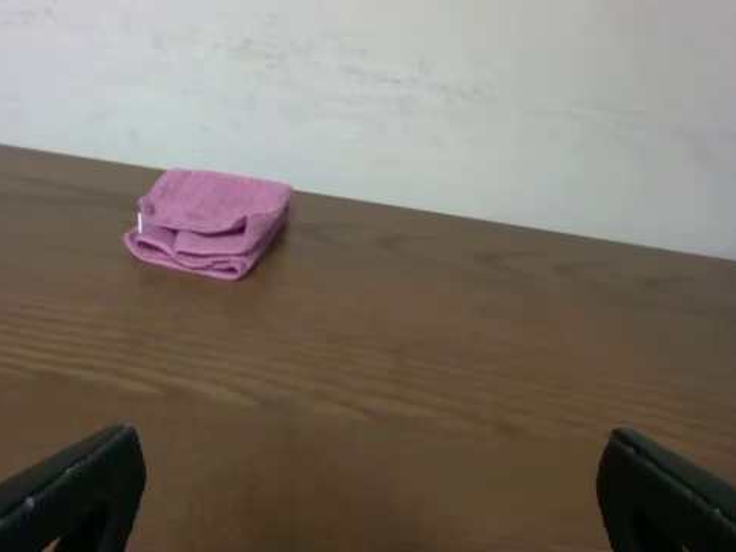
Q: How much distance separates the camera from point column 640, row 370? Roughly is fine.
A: 0.42 meters
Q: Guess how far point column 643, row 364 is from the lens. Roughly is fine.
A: 0.43 meters
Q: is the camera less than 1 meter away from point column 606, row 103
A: yes
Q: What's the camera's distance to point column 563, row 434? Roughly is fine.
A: 0.34 meters
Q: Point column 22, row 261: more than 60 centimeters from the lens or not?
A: no
